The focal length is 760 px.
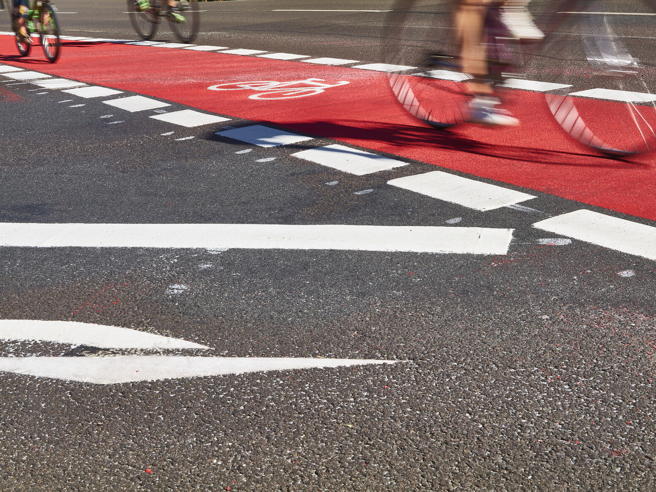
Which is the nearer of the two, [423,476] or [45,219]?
[423,476]

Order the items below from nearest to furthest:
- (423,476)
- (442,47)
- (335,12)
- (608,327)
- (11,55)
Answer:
(423,476), (608,327), (442,47), (11,55), (335,12)

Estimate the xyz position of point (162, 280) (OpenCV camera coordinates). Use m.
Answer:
(-0.81, 0.17, 3.74)

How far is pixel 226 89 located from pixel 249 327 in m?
6.12

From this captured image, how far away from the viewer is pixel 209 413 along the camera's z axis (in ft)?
8.71

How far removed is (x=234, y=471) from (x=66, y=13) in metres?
21.9

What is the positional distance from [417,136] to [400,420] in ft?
13.3

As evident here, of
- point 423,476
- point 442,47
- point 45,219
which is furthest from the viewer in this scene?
point 442,47

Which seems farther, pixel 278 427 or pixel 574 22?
pixel 574 22

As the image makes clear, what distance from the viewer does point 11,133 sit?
23.0 feet

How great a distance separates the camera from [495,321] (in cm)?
318

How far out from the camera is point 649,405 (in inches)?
101

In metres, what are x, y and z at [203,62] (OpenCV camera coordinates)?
(-1.83, -2.69, 11.19)

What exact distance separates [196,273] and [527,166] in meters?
2.64

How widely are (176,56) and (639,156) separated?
818cm

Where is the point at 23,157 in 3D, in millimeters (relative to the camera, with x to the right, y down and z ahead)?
(-2455, -715, 6200)

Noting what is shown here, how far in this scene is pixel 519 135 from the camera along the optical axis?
20.4 feet

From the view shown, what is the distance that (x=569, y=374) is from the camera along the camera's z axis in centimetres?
278

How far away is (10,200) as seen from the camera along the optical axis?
199 inches

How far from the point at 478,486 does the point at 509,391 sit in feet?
1.75

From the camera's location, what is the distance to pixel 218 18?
18.3 meters

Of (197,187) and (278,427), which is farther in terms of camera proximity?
(197,187)

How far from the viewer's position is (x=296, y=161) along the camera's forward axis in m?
5.74
